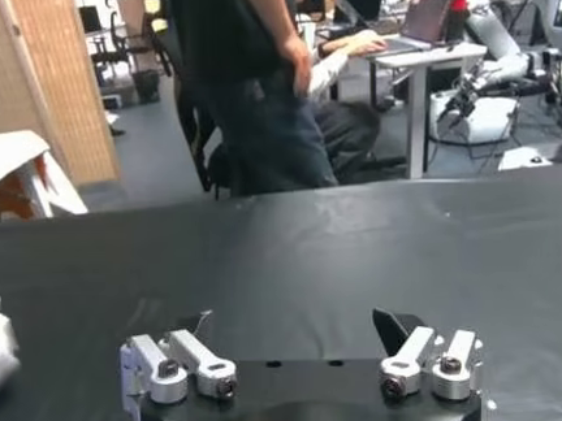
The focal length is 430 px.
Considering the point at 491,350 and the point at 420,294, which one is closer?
the point at 491,350

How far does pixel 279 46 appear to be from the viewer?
961mm

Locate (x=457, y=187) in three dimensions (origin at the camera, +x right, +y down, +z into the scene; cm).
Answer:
(24.5, -3.1, 59.8)

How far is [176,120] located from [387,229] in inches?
153.54

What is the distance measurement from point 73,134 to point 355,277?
247.7cm

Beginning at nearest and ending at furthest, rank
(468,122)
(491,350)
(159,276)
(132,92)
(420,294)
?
(491,350)
(420,294)
(159,276)
(468,122)
(132,92)

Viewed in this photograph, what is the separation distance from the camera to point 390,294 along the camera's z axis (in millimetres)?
425

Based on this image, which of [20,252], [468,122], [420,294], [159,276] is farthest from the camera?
[468,122]

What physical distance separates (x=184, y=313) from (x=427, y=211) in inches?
12.91

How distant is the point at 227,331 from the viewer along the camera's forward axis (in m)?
0.41

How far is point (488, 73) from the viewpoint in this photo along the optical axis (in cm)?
181.4

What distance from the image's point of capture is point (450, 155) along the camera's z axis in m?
2.65

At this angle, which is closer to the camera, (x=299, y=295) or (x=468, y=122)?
(x=299, y=295)

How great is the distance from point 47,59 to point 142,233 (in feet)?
7.07

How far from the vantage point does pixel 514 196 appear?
559 millimetres

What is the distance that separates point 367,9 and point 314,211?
292.2 centimetres

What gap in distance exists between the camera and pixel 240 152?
3.745 feet

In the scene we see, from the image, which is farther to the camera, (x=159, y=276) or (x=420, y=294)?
(x=159, y=276)

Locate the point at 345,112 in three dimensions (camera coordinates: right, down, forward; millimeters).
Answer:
(254, -388, 1705)

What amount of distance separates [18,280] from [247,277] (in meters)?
0.30

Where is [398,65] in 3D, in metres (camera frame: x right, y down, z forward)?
(0.379, -0.466, 1.388)

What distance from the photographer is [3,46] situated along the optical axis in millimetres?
1944

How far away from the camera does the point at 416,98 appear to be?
158.5 centimetres
